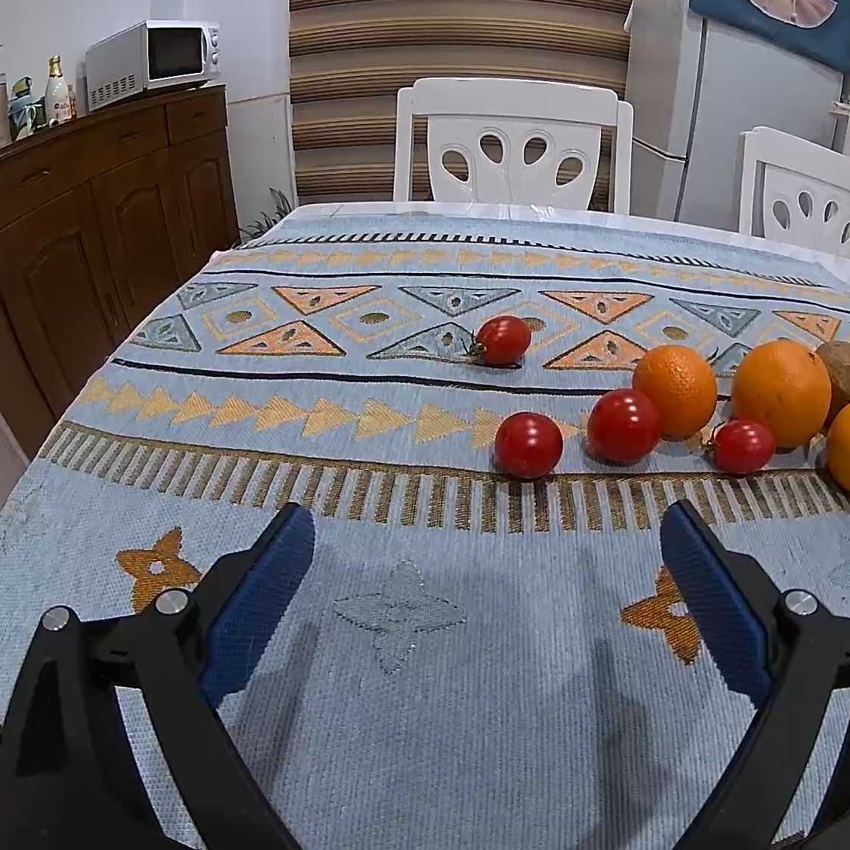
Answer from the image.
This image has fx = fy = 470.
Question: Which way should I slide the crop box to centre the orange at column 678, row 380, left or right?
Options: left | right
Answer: right

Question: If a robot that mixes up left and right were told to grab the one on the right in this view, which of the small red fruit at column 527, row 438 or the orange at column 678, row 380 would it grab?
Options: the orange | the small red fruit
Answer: the small red fruit

